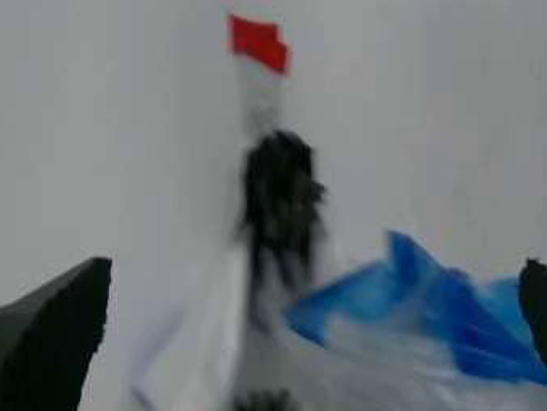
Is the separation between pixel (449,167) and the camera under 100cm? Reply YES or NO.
YES
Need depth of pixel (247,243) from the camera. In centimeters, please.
about 40.7cm
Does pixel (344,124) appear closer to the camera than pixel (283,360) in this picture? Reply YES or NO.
NO
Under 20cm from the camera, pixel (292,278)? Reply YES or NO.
NO
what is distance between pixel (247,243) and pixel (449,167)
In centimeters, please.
about 29.1cm
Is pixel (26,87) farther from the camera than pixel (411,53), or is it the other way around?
pixel (411,53)
